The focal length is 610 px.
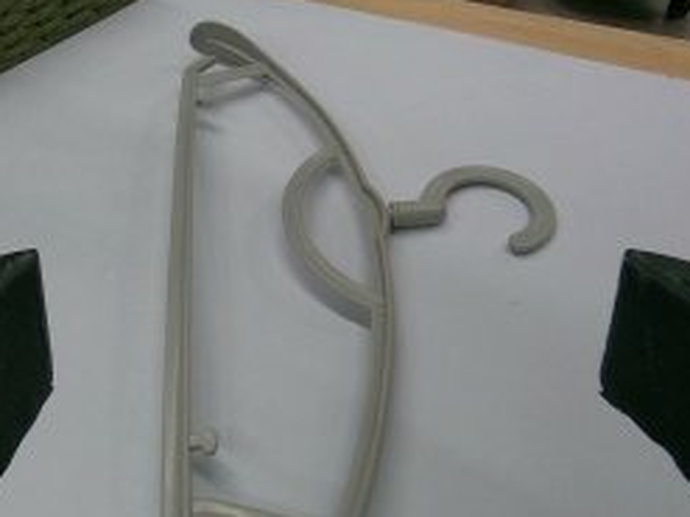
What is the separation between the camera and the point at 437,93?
1.291 feet

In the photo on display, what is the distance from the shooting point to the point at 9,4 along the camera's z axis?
42.2 cm

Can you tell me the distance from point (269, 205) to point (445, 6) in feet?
0.956

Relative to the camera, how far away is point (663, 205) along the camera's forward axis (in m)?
0.316

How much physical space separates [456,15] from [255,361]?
0.367 metres

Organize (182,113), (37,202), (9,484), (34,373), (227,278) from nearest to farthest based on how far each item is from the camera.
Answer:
1. (34,373)
2. (9,484)
3. (227,278)
4. (37,202)
5. (182,113)

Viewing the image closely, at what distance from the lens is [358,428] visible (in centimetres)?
23.5

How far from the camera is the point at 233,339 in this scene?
0.263m

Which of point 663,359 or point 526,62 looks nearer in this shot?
point 663,359

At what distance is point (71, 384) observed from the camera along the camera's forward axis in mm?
247

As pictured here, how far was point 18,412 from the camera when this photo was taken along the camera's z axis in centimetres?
7.9

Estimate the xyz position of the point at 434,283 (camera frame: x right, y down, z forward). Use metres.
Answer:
(0.039, 0.011, 0.284)

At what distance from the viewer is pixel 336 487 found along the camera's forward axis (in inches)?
8.62

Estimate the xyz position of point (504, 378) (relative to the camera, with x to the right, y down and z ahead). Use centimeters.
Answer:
(6.1, 4.7, 24.9)

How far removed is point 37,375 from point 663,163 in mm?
337

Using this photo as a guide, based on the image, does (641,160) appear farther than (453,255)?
Yes

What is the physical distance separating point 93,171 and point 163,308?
124mm
